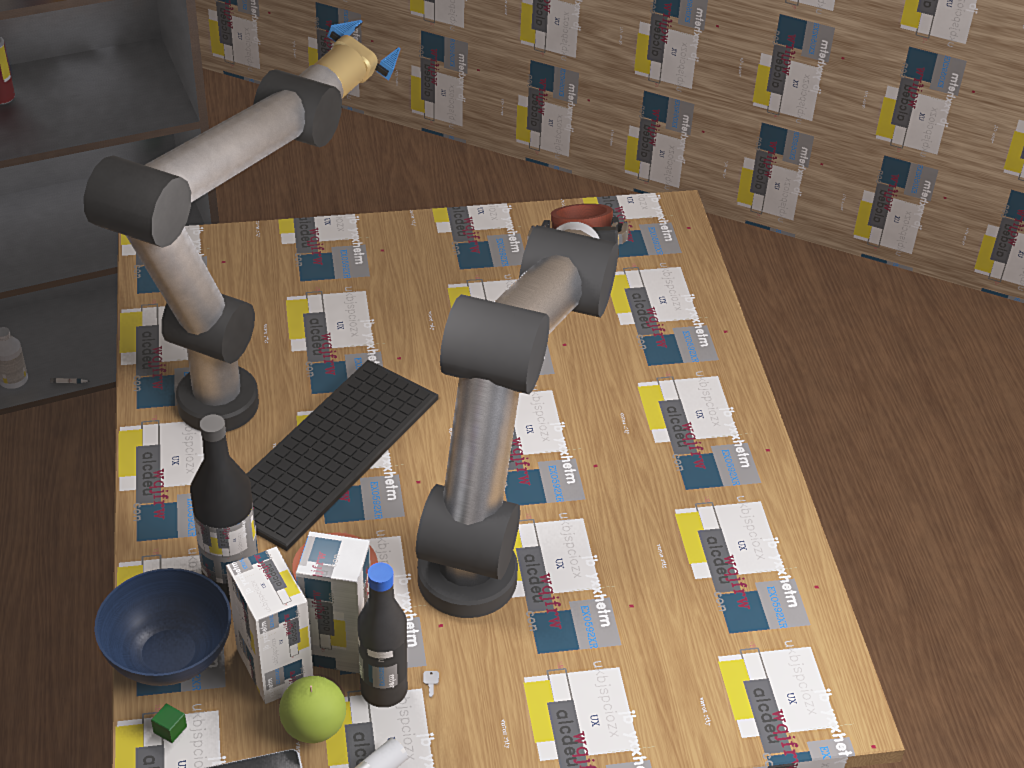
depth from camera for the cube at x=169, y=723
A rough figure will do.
About 210 cm.
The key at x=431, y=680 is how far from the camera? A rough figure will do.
About 219 cm.
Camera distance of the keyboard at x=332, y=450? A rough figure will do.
About 245 cm.
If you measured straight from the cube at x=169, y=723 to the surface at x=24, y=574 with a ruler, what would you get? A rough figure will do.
About 141 cm.
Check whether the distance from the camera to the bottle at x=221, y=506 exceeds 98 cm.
Yes.
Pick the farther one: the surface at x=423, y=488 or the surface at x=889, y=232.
The surface at x=889, y=232.
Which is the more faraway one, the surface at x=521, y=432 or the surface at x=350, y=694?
The surface at x=521, y=432.
